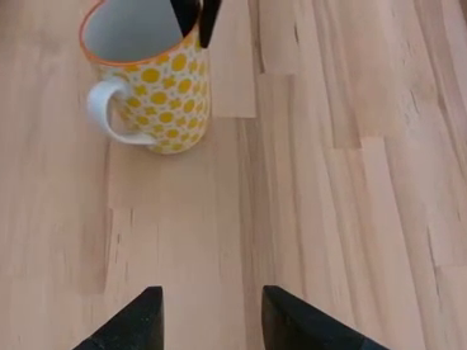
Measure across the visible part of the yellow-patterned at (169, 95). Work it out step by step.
Real size ≈ 7.1 cm
Endpoints: (120, 114), (208, 81)
Size in the image = √((208 − 120)² + (114 − 81)²) = 94 px
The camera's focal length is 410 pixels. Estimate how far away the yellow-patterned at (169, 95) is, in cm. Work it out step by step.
Depth = focal length × real size ÷ size in the image = 410 × 7.1 ÷ 94 = 31.0 cm
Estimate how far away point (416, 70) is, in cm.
41.1
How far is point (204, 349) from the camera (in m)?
0.316
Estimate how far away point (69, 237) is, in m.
0.339
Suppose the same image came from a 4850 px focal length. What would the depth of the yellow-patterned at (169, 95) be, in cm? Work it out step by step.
Depth = focal length × real size ÷ size in the image = 4850 × 7.1 ÷ 94 = 366.3 cm
